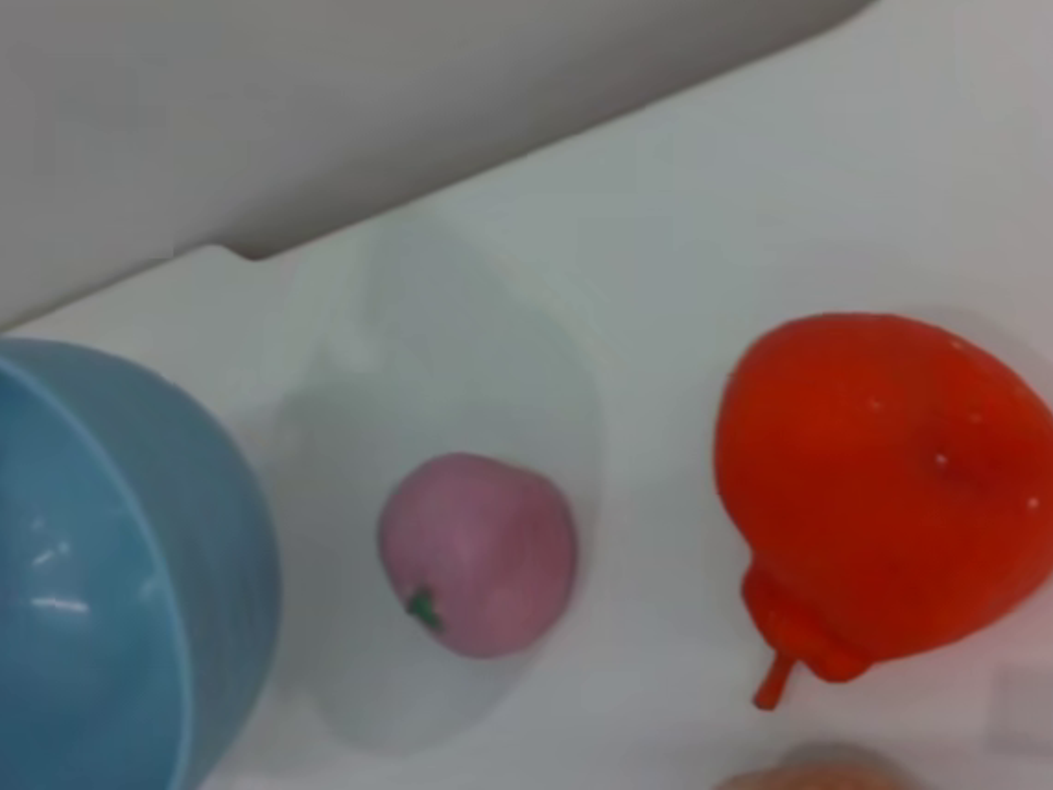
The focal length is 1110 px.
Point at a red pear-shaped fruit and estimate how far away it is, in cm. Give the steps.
Location: (899, 480)
Opposite edges: (868, 315), (925, 647)
Apparent span = √((925 - 868)² + (647 - 315)²) = 337 px
Real span ≈ 7.6 cm
Depth = focal length · real span / apparent span = 1110 · 7.6 / 337 = 25.0 cm
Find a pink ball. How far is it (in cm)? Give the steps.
Location: (476, 530)
Opposite edges: (408, 476), (554, 622)
Apparent span = √((554 - 408)² + (622 - 476)²) = 206 px
Real span ≈ 6.4 cm
Depth = focal length · real span / apparent span = 1110 · 6.4 / 206 = 34.5 cm
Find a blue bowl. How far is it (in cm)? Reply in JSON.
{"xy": [111, 582], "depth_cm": 35.2}
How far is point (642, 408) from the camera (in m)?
0.36
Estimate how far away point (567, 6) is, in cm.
40.8
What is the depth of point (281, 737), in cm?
41.6
